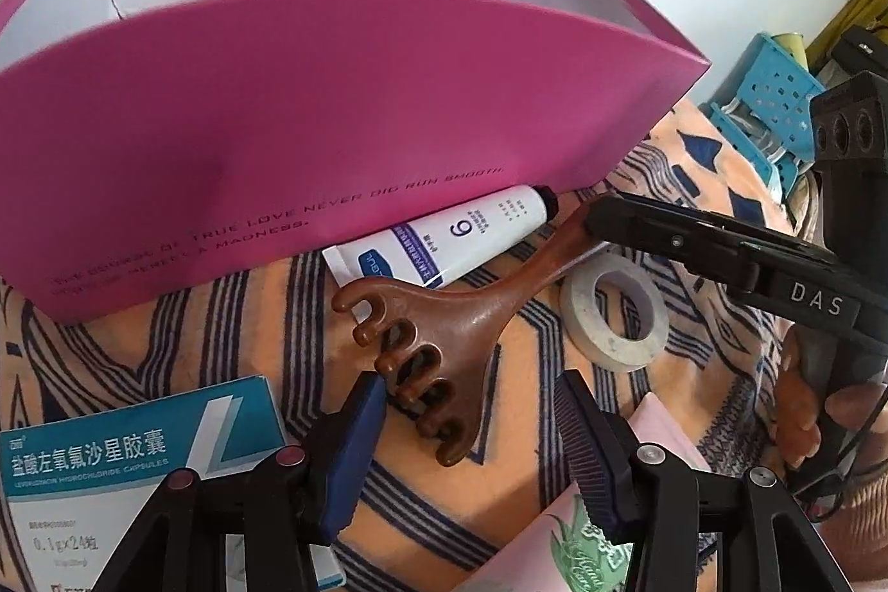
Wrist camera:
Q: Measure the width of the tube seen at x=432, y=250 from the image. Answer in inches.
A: 1.1 inches
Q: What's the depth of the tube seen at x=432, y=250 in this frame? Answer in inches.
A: 5.8 inches
